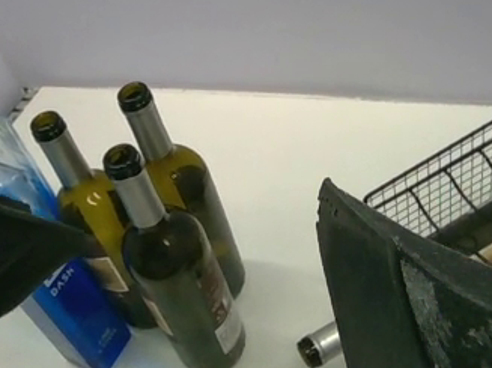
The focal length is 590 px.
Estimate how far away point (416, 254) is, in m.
0.097
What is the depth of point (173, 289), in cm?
48.9
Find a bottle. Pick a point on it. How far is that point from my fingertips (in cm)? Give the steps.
Where the fingertips would meet: pixel (148, 206), depth ≈ 14.9 cm
Bottle: pixel (170, 259), depth ≈ 47.6 cm
Forward = object depth − fingertip depth = 47.6 − 14.9 = 32.7 cm
Right of the fingertips ≈ 0.4 cm
Down from the fingertips ≈ 8.6 cm
Distance = √(forward² + right² + down²) = √(32.7² + 0.4² + 8.6²) = 33.8 cm
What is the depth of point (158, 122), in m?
0.505
